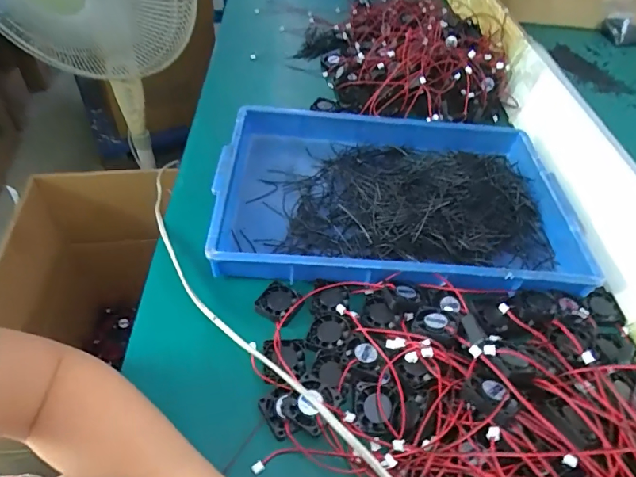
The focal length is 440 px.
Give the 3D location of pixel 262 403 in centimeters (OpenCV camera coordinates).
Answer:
(-4.8, 14.4, 38.7)

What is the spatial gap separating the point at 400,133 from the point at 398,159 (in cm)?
4.2

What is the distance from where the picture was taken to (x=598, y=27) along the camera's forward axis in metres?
1.112

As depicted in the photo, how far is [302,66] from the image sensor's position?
0.915 meters

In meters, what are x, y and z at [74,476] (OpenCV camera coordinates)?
(-0.174, 0.170, 0.317)

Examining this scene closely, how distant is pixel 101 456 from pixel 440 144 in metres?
0.584

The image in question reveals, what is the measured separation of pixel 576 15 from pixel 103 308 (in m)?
1.398

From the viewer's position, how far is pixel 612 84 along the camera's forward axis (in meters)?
0.944

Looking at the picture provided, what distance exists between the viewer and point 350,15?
1.010 metres

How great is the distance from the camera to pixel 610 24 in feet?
3.625

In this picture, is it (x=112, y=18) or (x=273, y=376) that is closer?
(x=273, y=376)

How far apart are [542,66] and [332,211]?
0.449m

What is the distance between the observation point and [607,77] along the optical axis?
0.962 meters

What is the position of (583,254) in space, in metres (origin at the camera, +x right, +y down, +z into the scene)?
(0.296, 0.018, 0.495)

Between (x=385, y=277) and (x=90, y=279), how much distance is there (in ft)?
2.824

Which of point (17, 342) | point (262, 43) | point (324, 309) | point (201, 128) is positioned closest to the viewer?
point (17, 342)

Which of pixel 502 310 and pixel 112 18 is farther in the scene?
pixel 112 18

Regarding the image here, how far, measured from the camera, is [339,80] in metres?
0.814

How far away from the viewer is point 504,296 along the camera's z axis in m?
0.486

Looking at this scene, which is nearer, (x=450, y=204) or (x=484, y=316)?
(x=484, y=316)

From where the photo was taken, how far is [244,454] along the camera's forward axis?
1.203ft

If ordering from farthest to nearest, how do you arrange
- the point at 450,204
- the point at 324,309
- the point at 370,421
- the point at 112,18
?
the point at 112,18 → the point at 450,204 → the point at 324,309 → the point at 370,421

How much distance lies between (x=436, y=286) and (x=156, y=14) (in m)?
0.778
